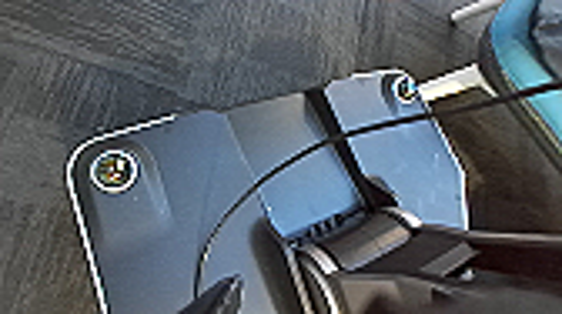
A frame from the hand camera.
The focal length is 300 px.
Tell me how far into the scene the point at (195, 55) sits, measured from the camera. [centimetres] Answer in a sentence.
The point at (195, 55) lies at roughly 75.3 centimetres from the camera.

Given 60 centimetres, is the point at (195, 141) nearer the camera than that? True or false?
true

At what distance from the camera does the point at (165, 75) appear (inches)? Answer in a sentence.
The depth of the point at (165, 75) is 28.2 inches.

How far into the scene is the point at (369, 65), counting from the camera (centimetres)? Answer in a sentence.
The point at (369, 65) appears at a camera distance of 97.9 centimetres.

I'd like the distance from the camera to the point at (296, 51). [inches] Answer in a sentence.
The depth of the point at (296, 51) is 34.5 inches.

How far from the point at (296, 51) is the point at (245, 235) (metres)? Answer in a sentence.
Measured in 3D, the distance from the point at (245, 235) to the point at (296, 51) is 0.620 metres.

